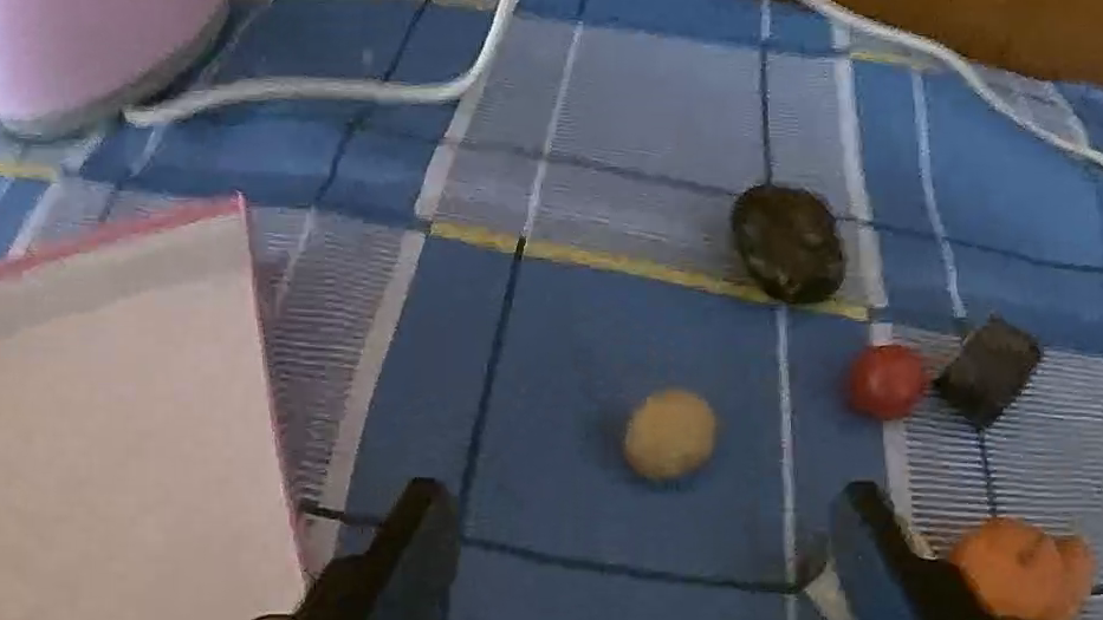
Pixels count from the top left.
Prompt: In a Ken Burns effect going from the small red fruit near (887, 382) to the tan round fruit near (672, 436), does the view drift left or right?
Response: left

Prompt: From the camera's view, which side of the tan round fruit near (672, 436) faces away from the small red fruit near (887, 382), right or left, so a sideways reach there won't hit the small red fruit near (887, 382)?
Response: left

